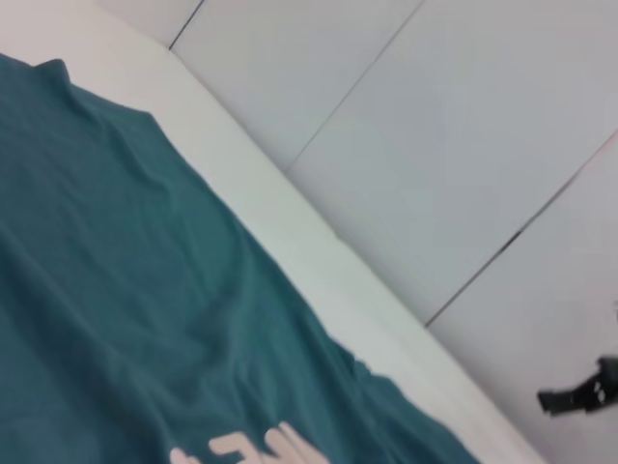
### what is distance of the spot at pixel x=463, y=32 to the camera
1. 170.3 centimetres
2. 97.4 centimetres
2.

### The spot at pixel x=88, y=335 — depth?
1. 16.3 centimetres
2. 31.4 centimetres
2.

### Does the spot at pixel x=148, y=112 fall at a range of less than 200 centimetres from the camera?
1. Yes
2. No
1.

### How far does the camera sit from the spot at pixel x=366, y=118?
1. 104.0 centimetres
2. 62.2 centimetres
1.

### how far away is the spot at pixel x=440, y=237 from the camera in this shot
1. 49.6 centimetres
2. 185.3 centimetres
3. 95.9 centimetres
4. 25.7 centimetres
3.

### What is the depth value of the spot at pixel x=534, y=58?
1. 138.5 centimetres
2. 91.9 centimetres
2.

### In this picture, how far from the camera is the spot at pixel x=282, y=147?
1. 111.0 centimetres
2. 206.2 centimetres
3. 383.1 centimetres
1.

